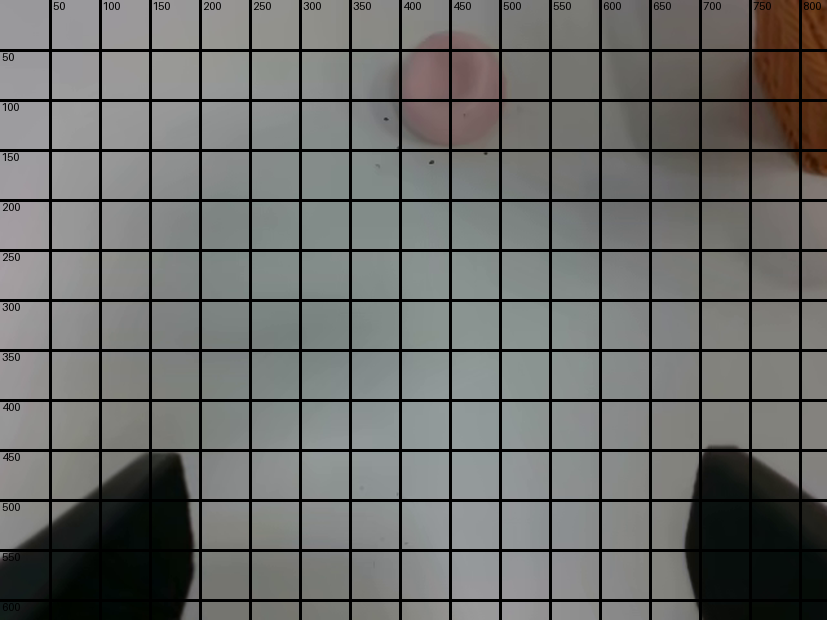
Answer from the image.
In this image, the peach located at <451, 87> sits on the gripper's right.
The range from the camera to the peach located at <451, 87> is 33 cm.
